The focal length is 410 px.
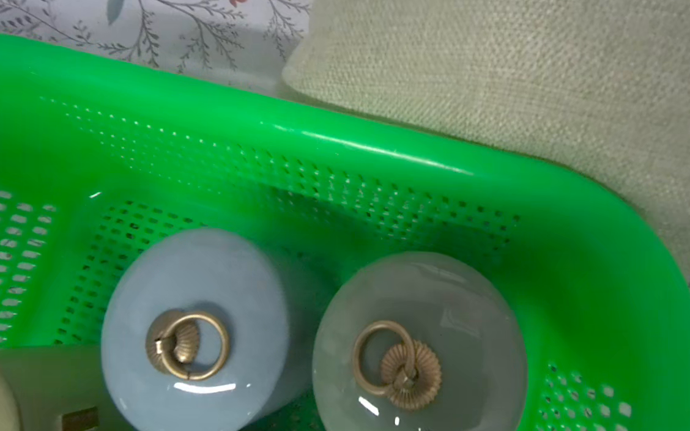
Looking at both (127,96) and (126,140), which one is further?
(126,140)

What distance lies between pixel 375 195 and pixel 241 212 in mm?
119

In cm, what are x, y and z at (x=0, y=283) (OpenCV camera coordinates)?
(-20.4, 4.0, 28.2)

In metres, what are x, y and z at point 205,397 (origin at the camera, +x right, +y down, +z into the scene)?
(-0.051, 0.064, 0.160)

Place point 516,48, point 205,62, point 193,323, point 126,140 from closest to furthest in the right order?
point 516,48, point 193,323, point 126,140, point 205,62

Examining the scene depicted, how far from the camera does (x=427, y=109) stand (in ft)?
0.508

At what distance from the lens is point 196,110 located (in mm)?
189

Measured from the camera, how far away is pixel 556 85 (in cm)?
12.8

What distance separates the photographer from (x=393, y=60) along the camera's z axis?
0.158m

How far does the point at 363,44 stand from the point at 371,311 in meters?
0.098

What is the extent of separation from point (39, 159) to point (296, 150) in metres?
0.198

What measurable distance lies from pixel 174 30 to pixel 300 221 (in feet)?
0.608

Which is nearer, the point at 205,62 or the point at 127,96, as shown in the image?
the point at 127,96

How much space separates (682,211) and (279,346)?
0.504 ft

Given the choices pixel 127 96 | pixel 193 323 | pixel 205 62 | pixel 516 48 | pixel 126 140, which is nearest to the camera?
pixel 516 48

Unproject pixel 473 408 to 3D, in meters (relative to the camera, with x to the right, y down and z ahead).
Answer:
(0.044, 0.062, 0.132)

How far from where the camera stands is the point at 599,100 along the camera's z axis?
124 millimetres

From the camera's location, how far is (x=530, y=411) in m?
0.202

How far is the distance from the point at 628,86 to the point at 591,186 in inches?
1.26

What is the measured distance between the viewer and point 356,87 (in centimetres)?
16.8

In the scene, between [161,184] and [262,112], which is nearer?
[262,112]

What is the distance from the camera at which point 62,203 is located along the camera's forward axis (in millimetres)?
303

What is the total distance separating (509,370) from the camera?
13.5 cm
